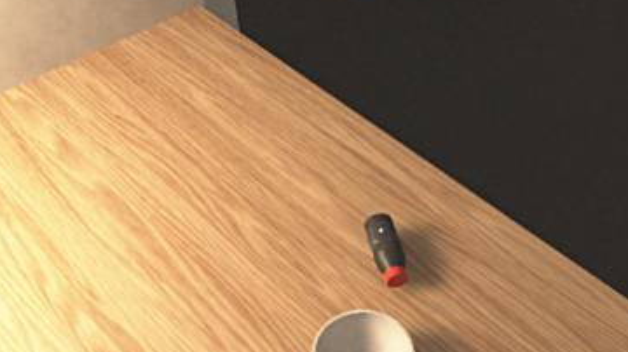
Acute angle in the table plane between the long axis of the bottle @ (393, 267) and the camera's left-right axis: 80°
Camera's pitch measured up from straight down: 46°
